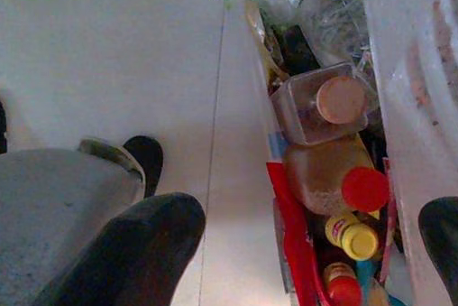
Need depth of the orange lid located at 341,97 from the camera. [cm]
25.6
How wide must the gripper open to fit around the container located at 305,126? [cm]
5.7
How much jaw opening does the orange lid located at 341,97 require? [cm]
3.5
